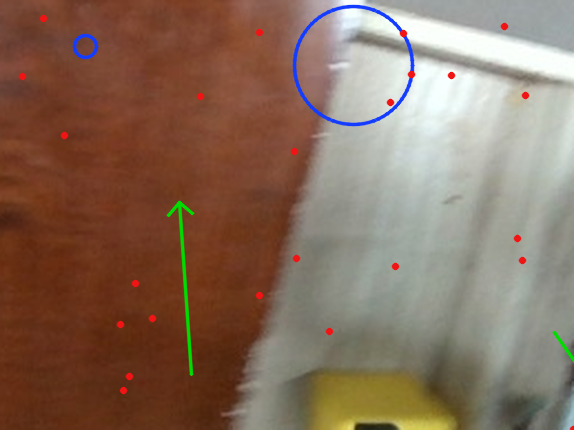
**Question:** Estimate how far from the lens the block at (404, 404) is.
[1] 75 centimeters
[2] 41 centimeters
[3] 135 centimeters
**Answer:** [2] 41 centimeters

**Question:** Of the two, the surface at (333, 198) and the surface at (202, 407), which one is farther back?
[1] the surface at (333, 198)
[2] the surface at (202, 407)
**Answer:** [1] the surface at (333, 198)

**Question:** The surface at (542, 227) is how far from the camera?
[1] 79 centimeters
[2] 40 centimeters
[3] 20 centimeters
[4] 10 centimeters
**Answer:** [2] 40 centimeters

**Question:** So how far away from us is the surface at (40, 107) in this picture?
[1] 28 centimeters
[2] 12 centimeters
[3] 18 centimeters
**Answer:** [1] 28 centimeters

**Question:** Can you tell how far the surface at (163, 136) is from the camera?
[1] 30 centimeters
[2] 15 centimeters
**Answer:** [1] 30 centimeters

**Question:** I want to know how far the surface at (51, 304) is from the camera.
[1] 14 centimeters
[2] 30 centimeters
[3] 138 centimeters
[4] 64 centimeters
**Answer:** [2] 30 centimeters

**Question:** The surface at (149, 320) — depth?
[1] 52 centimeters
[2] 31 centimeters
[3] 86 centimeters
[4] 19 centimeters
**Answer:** [2] 31 centimeters

